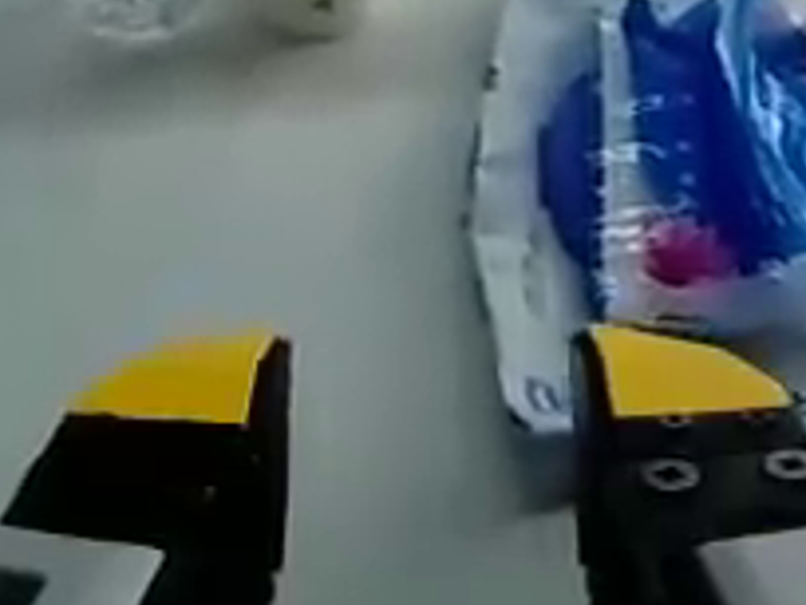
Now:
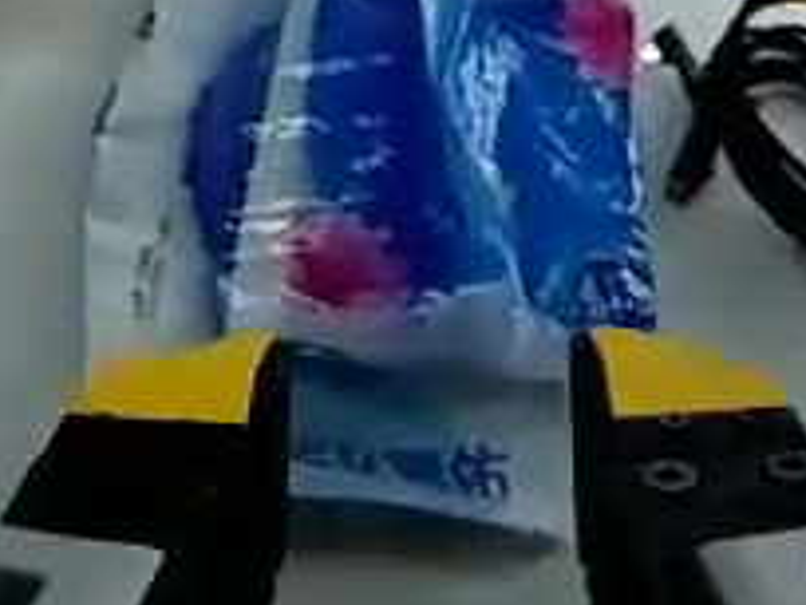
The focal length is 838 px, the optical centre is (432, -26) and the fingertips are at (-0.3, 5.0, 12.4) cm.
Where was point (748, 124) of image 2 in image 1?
out of view
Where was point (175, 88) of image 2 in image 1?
[523, 129]
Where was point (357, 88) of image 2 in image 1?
[673, 121]
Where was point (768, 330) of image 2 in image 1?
out of view
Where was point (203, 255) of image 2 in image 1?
[568, 258]
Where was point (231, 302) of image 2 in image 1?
[605, 291]
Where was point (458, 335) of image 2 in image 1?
[775, 301]
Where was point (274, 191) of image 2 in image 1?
[624, 203]
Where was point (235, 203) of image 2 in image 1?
[594, 214]
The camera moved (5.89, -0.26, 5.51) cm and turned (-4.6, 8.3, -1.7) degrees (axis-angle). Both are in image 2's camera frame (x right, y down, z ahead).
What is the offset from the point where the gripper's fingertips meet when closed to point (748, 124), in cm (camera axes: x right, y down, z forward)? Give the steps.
Same point in image 1: out of view, so can't triangulate
Depth by eye ≈ 25.2 cm
Right of the camera ≈ 10.2 cm
Down from the camera ≈ 4.8 cm
From the fingertips = (right, down, depth) − fingertips = (10.2, 4.8, 25.2) − (-0.3, 5.0, 12.4) = (10.5, -0.2, 12.8) cm
Would closing now pinch that exact spot? no
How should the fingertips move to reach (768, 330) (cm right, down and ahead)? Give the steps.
Same point in image 1: out of view, so can't triangulate
Depth by eye ≈ 21.8 cm
Right of the camera ≈ 10.0 cm
Down from the camera ≈ 10.6 cm
From the fingertips = (right, down, depth) − fingertips = (10.0, 10.6, 21.8) − (-0.3, 5.0, 12.4) = (10.3, 5.6, 9.4) cm
Would closing now pinch that exact spot? no
